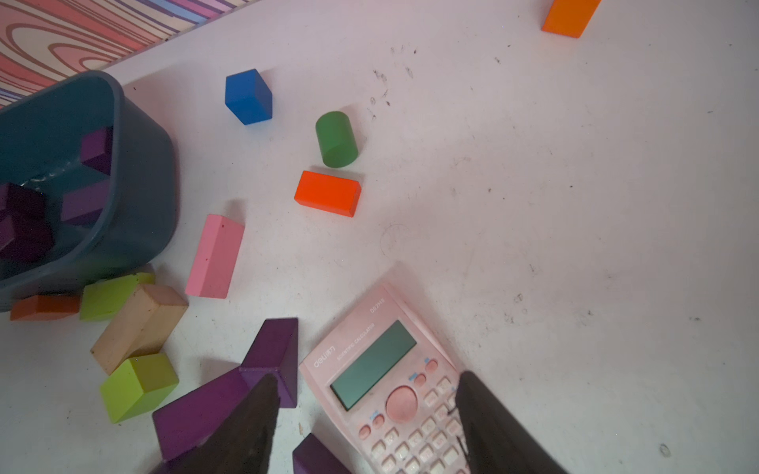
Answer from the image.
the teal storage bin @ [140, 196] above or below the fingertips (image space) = above
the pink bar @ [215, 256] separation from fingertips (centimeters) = 17
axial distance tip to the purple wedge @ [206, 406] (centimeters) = 5
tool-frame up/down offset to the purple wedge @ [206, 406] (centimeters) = down: 9
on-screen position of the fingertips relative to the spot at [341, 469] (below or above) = above
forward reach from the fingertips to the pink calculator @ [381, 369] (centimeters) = 6
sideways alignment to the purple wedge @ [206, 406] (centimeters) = left: 11
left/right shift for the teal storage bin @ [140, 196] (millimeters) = left: 183
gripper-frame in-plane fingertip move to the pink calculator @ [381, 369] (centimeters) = right: 1, down: 6
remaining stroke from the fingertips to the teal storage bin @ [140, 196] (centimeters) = 14
